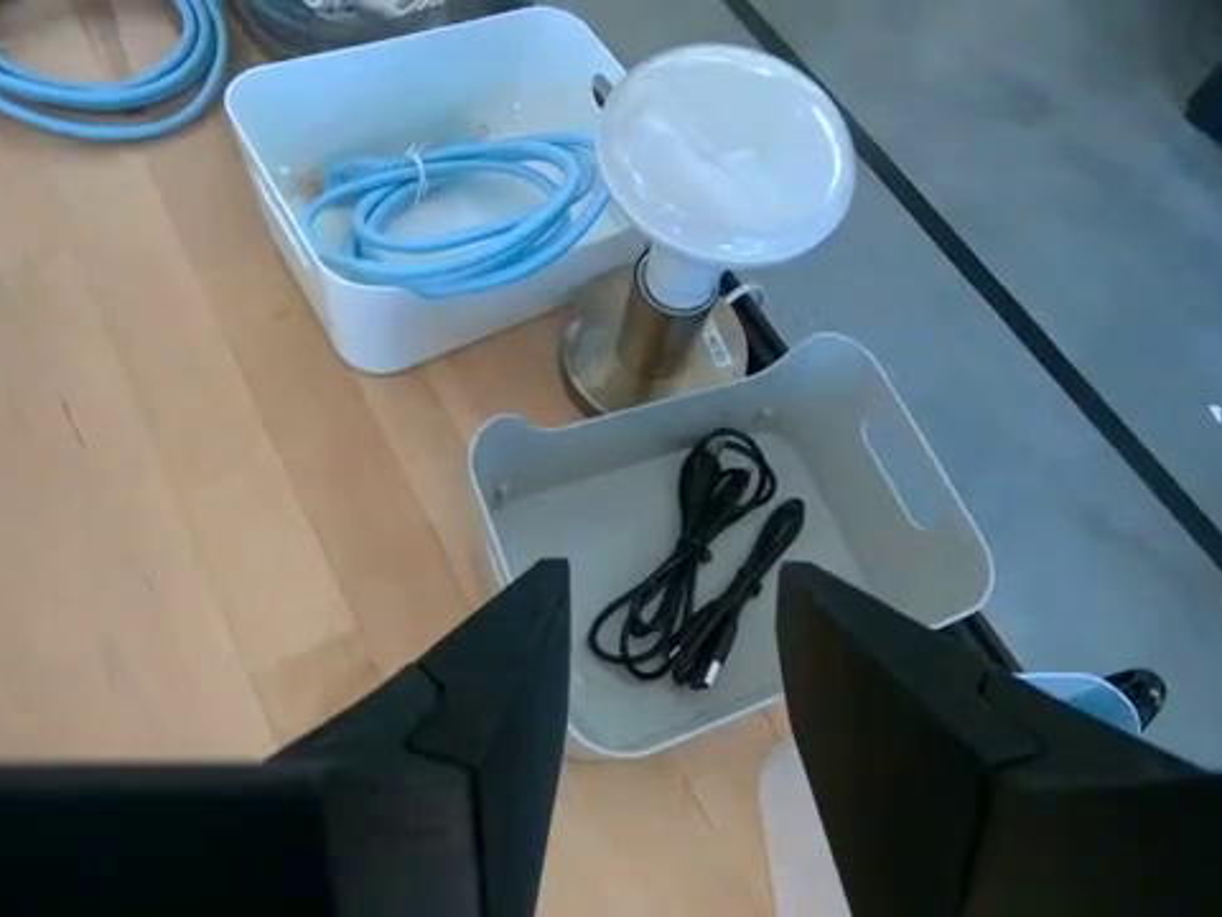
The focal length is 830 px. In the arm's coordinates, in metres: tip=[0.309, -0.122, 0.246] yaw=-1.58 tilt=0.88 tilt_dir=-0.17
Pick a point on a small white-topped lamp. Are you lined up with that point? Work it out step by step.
Small white-topped lamp: at (724, 154)
Where the gripper would land if it went straight down: (508, 808)
Gap right in the image: about 0.050 m
Gap up in the image: about 0.199 m
Image right, in the arm's axes = (cos(yaw), sin(yaw)) = (cos(-1.58), sin(-1.58)) = (-0.009, -1.000)
Image up, in the arm's axes = (-sin(yaw), cos(yaw)) = (1.000, -0.009)
Move = gap right * image right + gap up * image up = 0.050 * (-0.009, -1.000) + 0.199 * (1.000, -0.009) = (0.199, -0.052) m
New position = tip + move = (0.309, -0.122) + (0.199, -0.052) = (0.508, -0.174) m
Length of the move = sqrt(0.199^2 + (-0.052)^2) = 0.206 m
Lined up (within 0.02 m)? 0.206 >= 0.02, so no
